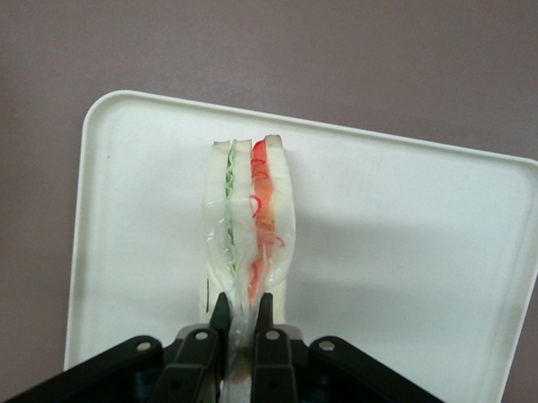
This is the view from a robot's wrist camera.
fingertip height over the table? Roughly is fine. 11 cm
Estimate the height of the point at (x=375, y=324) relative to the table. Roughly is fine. 0 cm
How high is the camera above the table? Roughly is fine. 27 cm
